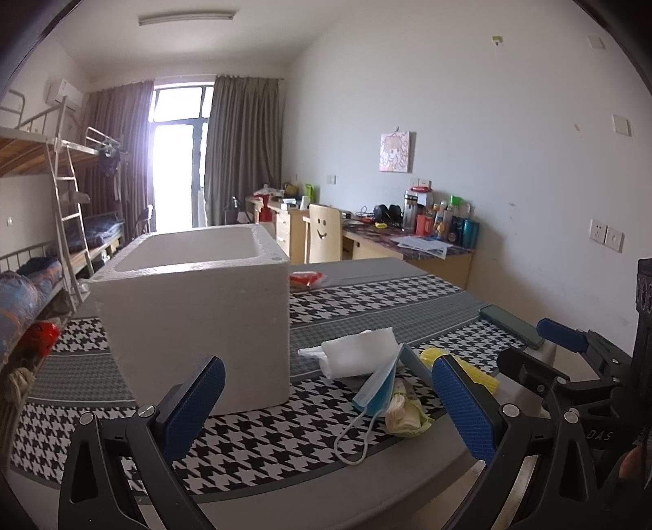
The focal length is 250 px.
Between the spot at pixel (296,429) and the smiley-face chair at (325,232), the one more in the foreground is the spot at pixel (296,429).
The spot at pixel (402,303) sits 50.6 centimeters from the camera.
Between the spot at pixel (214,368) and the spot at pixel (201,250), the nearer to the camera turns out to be the spot at pixel (214,368).
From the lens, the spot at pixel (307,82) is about 247.2 centimeters away.
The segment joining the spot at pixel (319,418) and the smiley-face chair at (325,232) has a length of 120.7 centimeters.
